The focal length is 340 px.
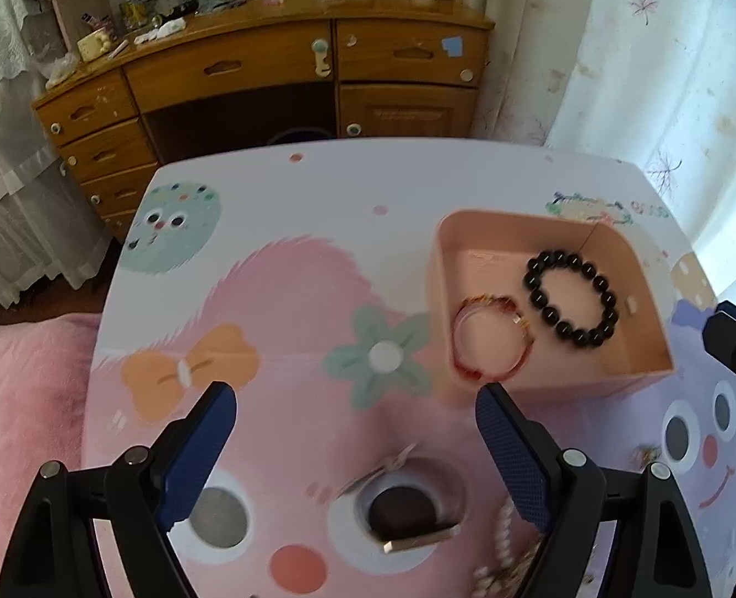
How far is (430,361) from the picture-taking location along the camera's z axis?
0.710 feet

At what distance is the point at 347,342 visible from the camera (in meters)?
0.225

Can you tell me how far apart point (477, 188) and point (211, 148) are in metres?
1.008

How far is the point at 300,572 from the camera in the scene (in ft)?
0.487

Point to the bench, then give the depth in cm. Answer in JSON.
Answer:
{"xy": [299, 276], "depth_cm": 25.1}

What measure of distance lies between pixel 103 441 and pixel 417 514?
22.4cm

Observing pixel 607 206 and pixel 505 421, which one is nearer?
pixel 505 421

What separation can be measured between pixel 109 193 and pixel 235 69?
1.902 feet

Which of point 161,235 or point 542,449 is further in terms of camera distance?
point 161,235

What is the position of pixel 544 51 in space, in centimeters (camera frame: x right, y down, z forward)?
(31.1, -42.4, 41.0)

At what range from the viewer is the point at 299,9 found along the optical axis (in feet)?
1.689

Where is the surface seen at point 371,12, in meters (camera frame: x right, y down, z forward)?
(0.015, -0.571, 0.500)

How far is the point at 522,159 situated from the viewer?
0.338 metres

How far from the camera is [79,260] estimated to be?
86.6 cm

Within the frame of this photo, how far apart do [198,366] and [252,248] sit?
0.105 m

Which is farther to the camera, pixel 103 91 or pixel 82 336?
pixel 103 91

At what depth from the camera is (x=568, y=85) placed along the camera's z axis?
373mm

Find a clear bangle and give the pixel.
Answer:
(409,507)

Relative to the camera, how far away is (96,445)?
174mm
